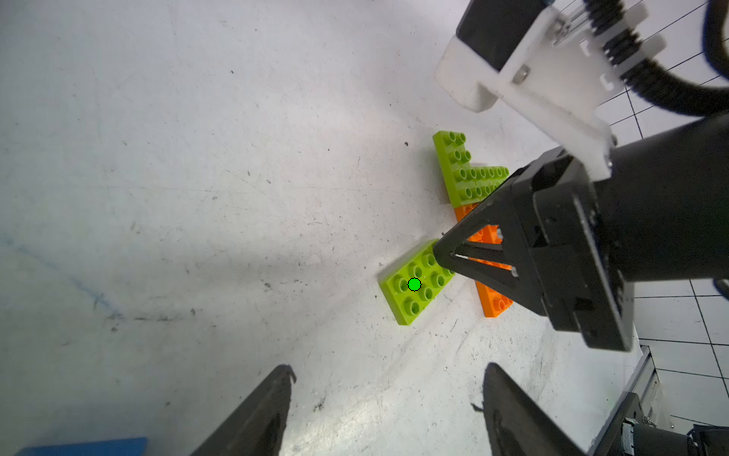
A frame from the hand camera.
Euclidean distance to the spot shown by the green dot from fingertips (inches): 3.3
